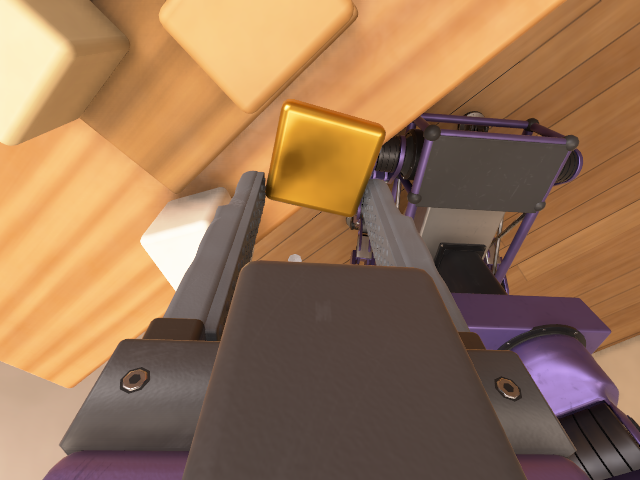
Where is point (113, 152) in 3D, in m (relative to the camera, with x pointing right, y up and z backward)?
(-0.234, 0.099, -0.362)

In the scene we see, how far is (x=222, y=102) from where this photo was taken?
0.305m

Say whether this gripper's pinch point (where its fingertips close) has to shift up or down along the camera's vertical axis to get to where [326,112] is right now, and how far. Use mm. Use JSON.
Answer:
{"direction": "up", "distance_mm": 28}

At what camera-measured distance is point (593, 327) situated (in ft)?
1.714

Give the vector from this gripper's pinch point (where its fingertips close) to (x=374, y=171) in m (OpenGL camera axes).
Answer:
(0.145, 0.153, -0.669)

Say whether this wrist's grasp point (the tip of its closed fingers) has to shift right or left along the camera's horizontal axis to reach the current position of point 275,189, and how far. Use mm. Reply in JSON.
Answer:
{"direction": "left", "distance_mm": 19}

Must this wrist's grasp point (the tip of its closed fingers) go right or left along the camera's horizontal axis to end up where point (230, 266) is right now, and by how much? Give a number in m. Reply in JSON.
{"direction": "left", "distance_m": 0.025}

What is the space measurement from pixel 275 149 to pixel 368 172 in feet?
0.145

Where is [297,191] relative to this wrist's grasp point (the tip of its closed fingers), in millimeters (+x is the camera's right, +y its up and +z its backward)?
(-8, -3, 12)

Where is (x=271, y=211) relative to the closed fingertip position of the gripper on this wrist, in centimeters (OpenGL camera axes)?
(-6.0, 1.1, -24.4)

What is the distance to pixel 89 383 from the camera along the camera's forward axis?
1.235 m

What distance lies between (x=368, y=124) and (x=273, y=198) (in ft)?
0.184

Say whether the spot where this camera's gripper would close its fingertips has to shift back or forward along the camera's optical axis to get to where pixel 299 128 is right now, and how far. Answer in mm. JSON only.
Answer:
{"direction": "back", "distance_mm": 29}

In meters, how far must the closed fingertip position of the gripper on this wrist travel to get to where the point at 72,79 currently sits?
0.206

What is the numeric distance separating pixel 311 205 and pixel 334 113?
44 mm

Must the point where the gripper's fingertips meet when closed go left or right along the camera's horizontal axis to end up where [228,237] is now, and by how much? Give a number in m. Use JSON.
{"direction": "left", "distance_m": 0.028}

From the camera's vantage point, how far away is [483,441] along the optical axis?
0.031 m

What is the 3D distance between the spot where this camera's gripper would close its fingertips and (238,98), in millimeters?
104

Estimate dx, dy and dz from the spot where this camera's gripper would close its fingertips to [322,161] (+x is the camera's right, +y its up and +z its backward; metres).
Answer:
(0.004, 0.010, 0.020)

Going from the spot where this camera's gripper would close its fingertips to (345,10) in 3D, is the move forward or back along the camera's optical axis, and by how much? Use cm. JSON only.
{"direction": "forward", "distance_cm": 2.8}
